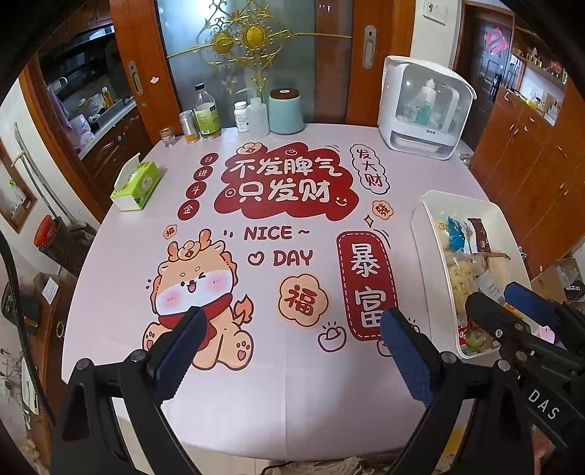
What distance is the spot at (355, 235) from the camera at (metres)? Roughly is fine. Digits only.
0.42
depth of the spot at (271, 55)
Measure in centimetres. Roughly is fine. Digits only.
50
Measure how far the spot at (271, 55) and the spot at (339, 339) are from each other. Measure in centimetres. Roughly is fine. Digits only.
77
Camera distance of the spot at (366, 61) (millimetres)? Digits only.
494
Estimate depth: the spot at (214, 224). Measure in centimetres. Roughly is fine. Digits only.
45
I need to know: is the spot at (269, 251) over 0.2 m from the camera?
yes
